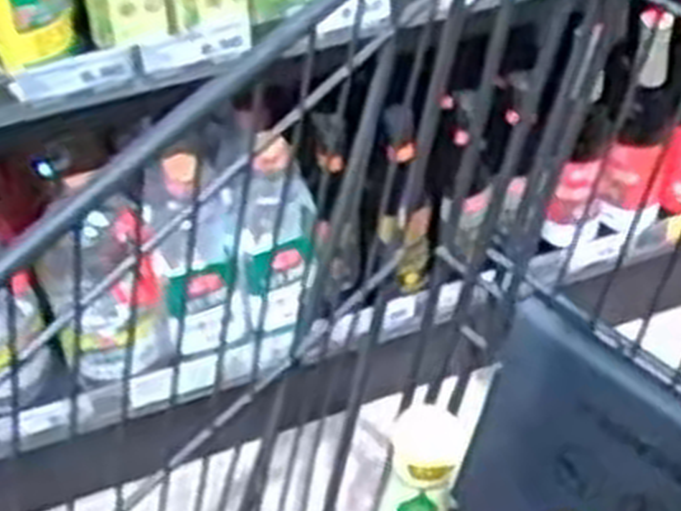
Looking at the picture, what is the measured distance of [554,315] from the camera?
660mm

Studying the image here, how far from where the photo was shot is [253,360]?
1259 mm

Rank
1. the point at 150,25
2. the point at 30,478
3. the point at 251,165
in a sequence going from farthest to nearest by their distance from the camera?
the point at 30,478
the point at 251,165
the point at 150,25

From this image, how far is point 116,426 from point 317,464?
23.4cm

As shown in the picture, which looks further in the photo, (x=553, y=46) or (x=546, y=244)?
(x=546, y=244)

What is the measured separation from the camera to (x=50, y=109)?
101.1 centimetres

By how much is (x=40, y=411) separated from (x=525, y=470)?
25.38 inches

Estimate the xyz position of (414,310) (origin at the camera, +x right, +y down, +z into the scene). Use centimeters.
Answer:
(7.4, 5.5, 128.8)

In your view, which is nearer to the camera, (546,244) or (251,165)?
(251,165)

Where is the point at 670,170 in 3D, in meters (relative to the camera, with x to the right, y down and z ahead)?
(0.344, -0.089, 1.331)

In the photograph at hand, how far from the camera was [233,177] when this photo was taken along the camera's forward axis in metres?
1.115

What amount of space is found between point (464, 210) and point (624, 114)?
0.185 metres

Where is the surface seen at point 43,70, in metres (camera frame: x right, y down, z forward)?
(-0.227, -0.142, 0.992)

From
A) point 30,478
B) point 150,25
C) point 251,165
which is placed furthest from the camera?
point 30,478

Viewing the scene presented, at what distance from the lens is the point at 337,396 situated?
1.322m

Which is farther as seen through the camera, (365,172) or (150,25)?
(365,172)

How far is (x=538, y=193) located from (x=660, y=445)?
674 millimetres

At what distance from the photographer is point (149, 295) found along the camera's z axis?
1.173 metres

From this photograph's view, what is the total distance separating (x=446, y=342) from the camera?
132.3 centimetres

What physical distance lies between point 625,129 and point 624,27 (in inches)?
5.35

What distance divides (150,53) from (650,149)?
0.550 m

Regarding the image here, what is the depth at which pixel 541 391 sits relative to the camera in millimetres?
672

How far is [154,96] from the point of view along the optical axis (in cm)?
105.1
